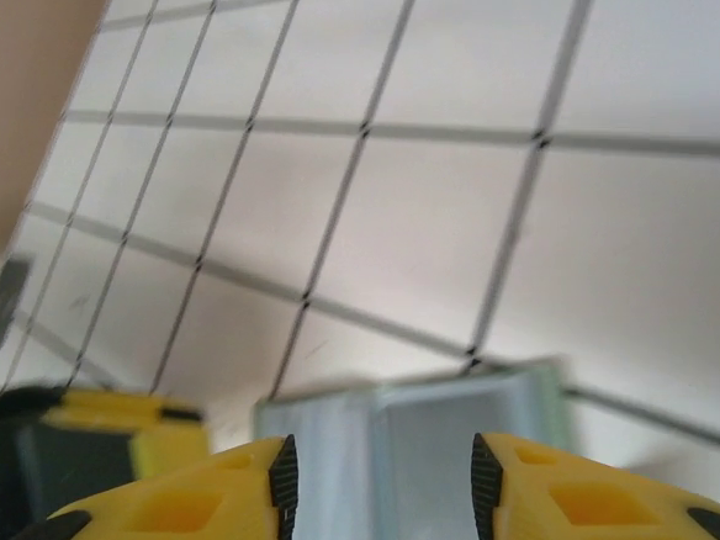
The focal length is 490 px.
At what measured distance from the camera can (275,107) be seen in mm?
323

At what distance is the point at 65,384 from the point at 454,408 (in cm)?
32.0

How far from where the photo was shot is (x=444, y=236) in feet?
0.75

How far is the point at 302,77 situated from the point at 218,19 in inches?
5.19

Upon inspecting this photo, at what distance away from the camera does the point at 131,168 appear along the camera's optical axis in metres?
0.41

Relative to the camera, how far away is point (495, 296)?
0.678 ft

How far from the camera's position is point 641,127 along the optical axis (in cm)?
19.1

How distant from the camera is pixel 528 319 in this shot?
0.20 meters

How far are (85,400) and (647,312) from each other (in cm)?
23.3

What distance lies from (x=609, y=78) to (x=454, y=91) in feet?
0.24

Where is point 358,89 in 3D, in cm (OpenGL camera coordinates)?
(-0.1, 10.5, -28.5)

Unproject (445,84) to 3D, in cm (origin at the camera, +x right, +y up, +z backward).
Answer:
(4.4, 9.5, -25.0)

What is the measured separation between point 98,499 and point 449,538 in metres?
0.16

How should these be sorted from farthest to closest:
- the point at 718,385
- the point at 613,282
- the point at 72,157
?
1. the point at 72,157
2. the point at 613,282
3. the point at 718,385

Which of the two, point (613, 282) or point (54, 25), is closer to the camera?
point (613, 282)

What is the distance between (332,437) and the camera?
23.3cm

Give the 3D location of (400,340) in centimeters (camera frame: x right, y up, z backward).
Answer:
(1.9, -3.3, -22.7)

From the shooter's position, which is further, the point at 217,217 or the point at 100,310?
the point at 100,310

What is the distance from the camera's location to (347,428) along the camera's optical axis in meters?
0.23

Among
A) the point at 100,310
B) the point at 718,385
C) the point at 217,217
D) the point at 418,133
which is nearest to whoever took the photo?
the point at 718,385

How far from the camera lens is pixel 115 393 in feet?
0.75

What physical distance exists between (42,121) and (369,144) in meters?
0.48

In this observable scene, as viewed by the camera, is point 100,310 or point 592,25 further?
point 100,310
